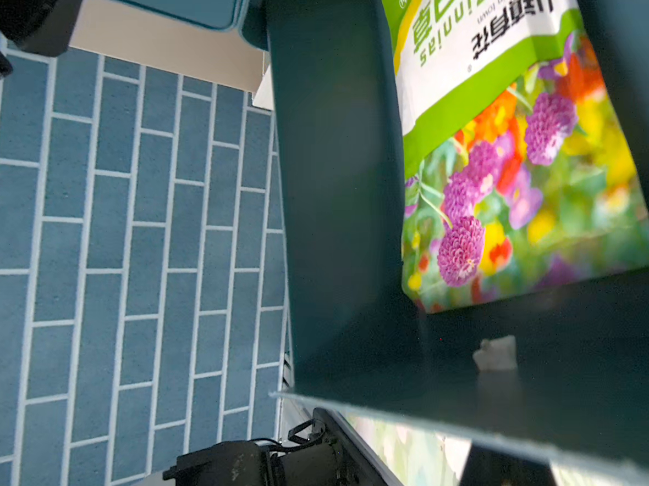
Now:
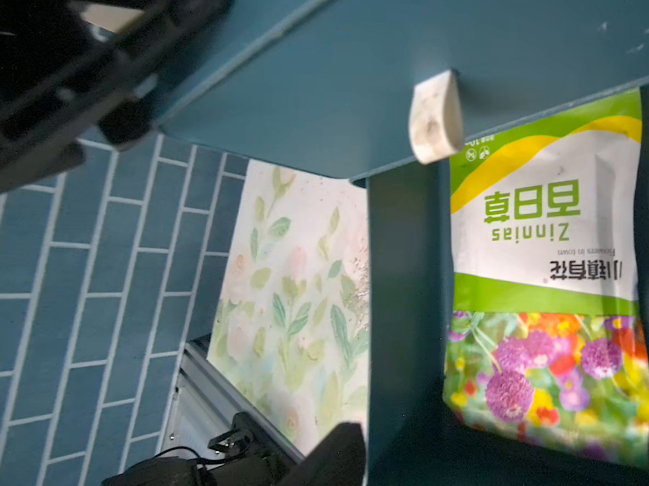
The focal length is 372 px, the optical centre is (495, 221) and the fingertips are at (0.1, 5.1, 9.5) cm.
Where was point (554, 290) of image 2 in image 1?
[479, 72]
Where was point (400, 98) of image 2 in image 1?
out of view
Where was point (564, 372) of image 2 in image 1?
[511, 181]
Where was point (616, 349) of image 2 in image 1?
[564, 103]
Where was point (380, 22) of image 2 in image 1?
out of view
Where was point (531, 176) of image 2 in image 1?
out of view
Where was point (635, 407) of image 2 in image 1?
[603, 174]
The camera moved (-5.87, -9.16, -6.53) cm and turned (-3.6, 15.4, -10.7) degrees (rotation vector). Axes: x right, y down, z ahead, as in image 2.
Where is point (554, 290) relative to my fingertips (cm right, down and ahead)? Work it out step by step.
Same point in image 1: (479, 72)
Lens distortion: small
Corrected for the turn = (479, 72) rotated by (3.6, -15.4, 10.7) degrees = (407, 27)
Parallax in y = 27 − 290 = -263 px
Pixels from centre = 27 − 221 = -194 px
Depth = (focal length × move down − pixels from centre × move ahead) ÷ parallax = (372 × (-9.16) − (-194) × (-6.53)) ÷ (-263) = (-3407.52 − 1266.82) ÷ (-263) = -4674.34 ÷ (-263) = 17.8 cm
Right of the camera ≈ 2.8 cm
Down from the camera ≈ 3.1 cm
Offset = (right, down, depth) − fingertips = (2.8, 3.1, 17.8) − (0.1, 5.1, 9.5) = (2.7, -2.0, 8.3) cm
Is that point where the fingertips would close? no
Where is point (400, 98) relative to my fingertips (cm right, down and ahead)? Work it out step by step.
Same point in image 1: out of view, so can't triangulate
Estimated depth ≈ 11.3 cm
Right of the camera ≈ -2.9 cm
Down from the camera ≈ -3.5 cm
Offset = (right, down, depth) − fingertips = (-2.9, -3.5, 11.3) − (0.1, 5.1, 9.5) = (-3.0, -8.6, 1.8) cm
Is that point where the fingertips would close? no
